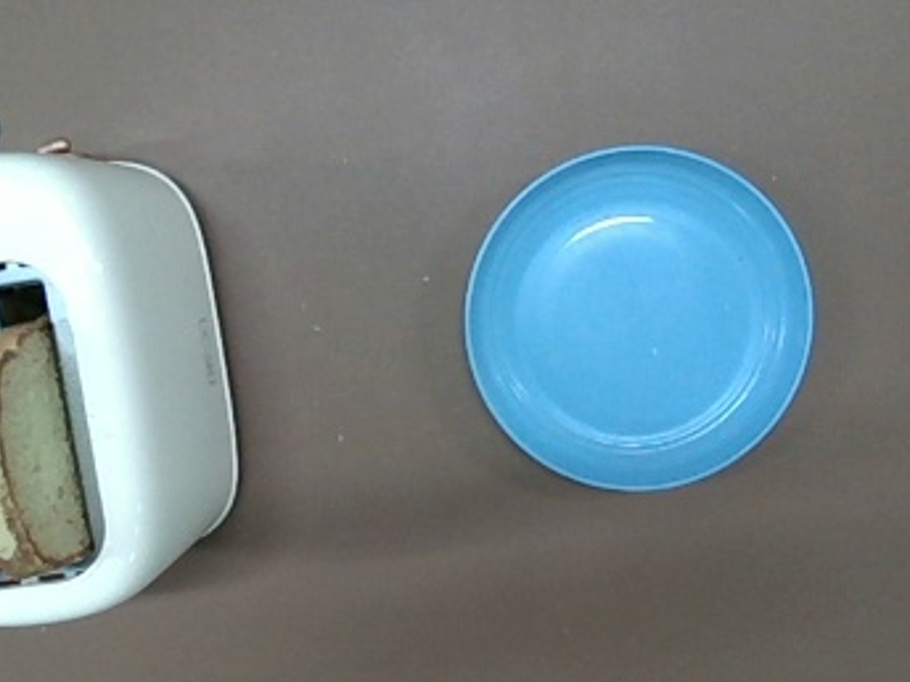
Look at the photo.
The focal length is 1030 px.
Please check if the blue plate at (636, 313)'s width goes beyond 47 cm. no
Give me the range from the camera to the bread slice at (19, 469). 42.4 cm
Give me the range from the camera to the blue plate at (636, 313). 60.6 cm
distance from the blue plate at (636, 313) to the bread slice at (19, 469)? 35.0 cm
